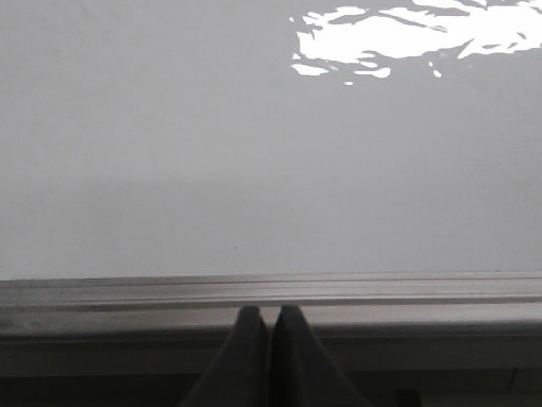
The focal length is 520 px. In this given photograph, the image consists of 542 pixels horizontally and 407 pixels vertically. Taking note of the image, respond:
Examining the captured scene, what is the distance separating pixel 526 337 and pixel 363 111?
99 millimetres

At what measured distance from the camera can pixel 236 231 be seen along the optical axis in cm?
19.6

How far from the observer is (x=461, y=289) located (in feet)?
0.621

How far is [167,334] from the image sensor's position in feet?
0.596

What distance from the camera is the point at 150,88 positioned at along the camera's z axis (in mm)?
204

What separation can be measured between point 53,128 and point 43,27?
0.136ft

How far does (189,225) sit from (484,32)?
0.443 feet

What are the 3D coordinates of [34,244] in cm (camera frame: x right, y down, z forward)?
(-8.8, 1.5, 19.7)

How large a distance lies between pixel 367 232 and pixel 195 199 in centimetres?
6.6

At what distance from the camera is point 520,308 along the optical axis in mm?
185

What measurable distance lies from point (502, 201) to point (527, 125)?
1.20 inches

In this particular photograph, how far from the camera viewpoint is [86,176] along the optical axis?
0.657 feet

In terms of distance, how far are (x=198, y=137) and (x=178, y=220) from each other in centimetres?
3.3

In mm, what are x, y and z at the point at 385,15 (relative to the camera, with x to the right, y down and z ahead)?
(45, -74, 205)

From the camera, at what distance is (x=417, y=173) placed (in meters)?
0.196

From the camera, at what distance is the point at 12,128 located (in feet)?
0.667

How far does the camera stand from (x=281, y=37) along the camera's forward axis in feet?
0.672

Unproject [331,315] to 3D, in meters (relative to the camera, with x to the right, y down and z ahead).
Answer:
(0.021, 0.039, 0.185)
